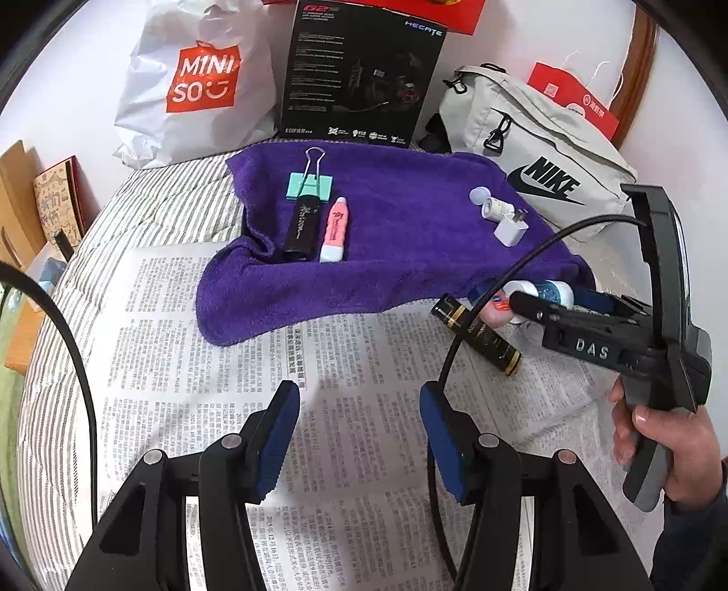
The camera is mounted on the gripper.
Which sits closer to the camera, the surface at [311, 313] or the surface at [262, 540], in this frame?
the surface at [262, 540]
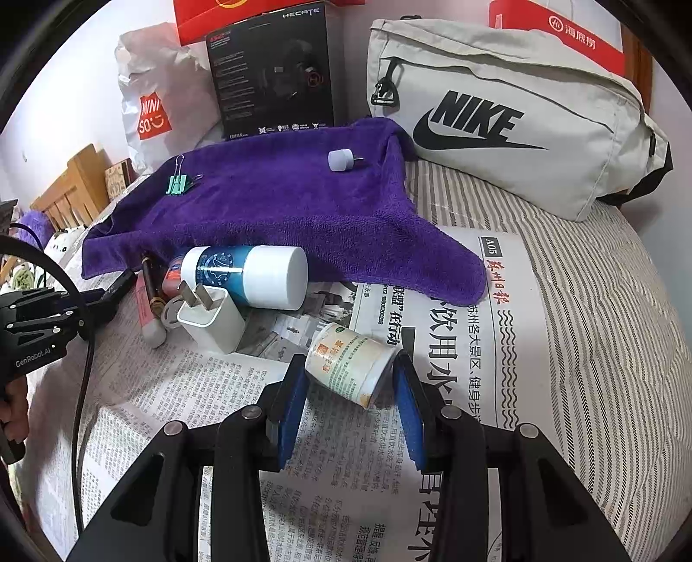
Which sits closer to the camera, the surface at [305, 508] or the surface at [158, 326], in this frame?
the surface at [305, 508]
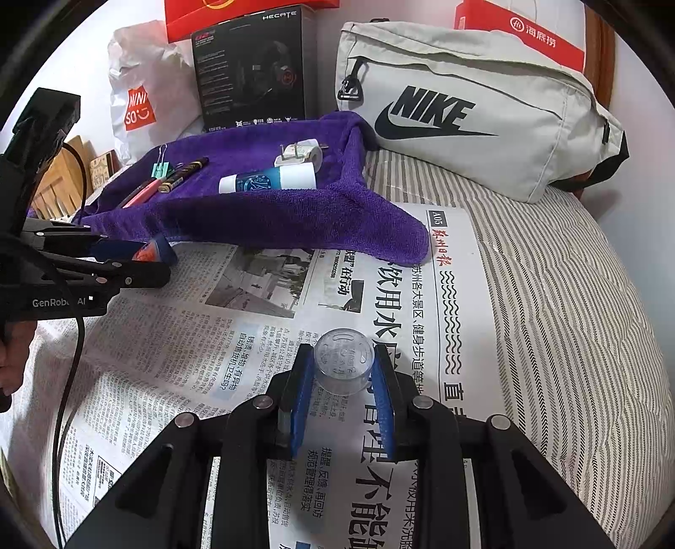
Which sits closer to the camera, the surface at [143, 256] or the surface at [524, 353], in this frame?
the surface at [524, 353]
